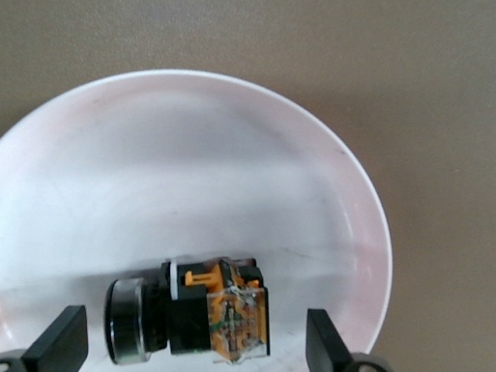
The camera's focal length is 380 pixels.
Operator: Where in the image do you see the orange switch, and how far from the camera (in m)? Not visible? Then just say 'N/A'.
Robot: (189, 318), 0.147 meters
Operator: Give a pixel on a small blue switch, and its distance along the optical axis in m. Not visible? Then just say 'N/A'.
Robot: N/A
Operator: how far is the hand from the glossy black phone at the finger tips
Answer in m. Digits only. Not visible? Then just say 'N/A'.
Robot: N/A
